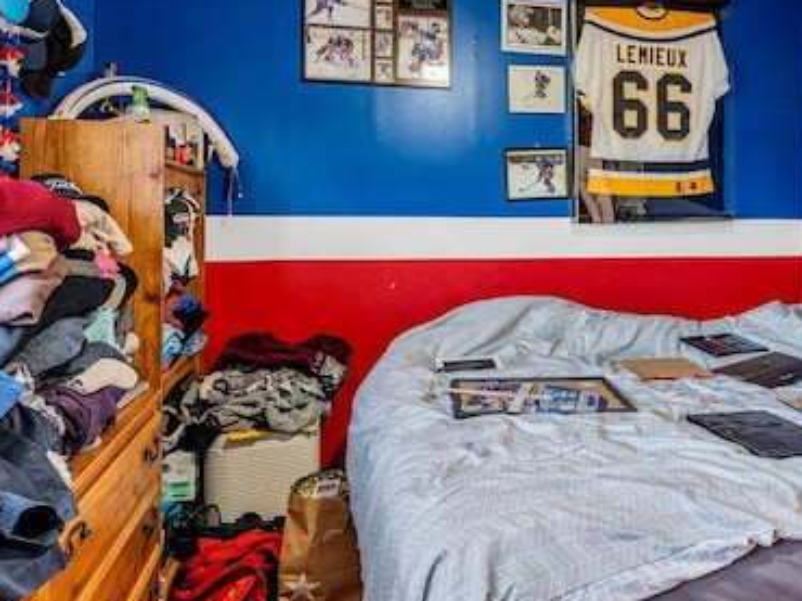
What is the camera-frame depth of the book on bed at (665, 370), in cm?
235.1
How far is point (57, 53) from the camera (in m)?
1.868
